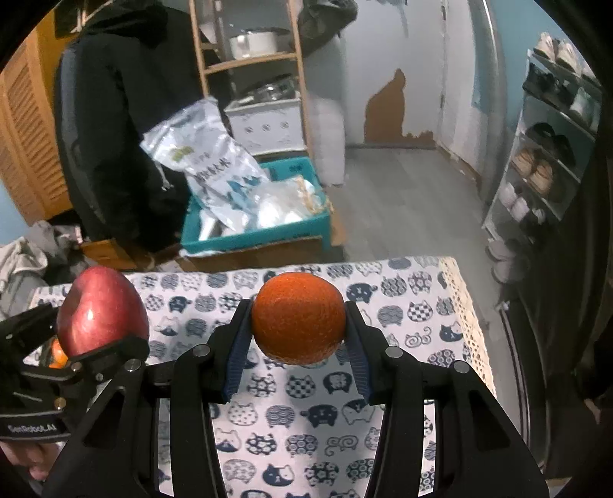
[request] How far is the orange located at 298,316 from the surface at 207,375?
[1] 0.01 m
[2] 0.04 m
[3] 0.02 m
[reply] 2
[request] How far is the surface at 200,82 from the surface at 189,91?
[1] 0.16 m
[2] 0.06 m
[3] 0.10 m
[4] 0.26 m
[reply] 2
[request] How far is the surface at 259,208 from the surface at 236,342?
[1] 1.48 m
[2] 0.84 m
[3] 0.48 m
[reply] 3
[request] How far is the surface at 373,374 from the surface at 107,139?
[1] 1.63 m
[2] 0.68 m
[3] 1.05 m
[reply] 2
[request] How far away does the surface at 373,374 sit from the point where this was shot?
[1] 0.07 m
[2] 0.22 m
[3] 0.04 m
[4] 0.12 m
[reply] 1
